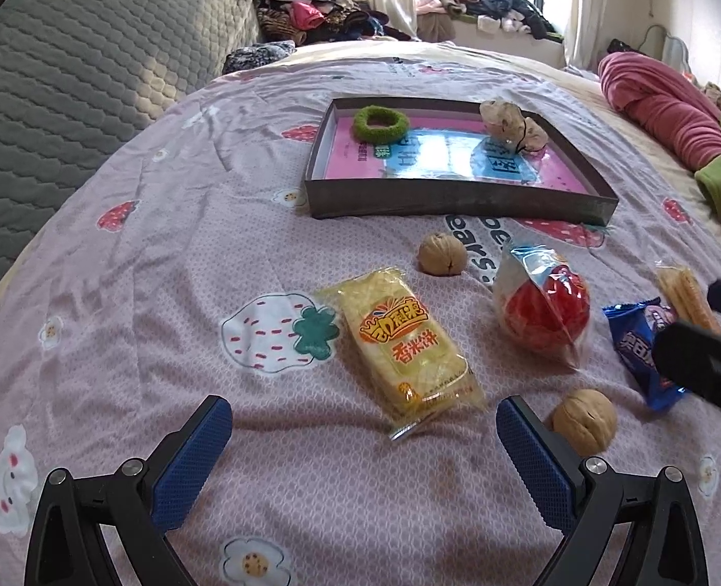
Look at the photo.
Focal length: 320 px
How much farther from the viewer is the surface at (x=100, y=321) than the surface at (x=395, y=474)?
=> by 2.4 inches
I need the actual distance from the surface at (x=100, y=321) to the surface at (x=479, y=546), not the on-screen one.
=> About 11.2 inches apart.
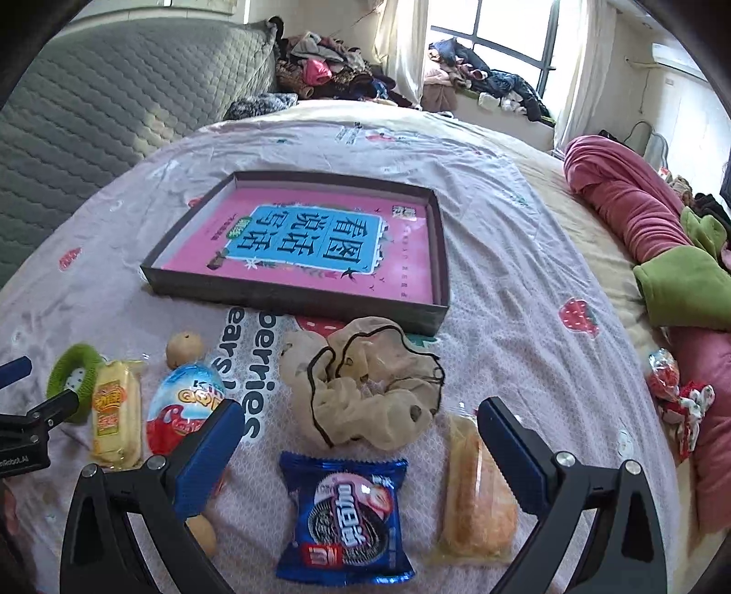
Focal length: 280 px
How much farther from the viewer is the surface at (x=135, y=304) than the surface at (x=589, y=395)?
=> by 1.3 inches
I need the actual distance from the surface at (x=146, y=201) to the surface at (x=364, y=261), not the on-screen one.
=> About 16.5 inches apart.
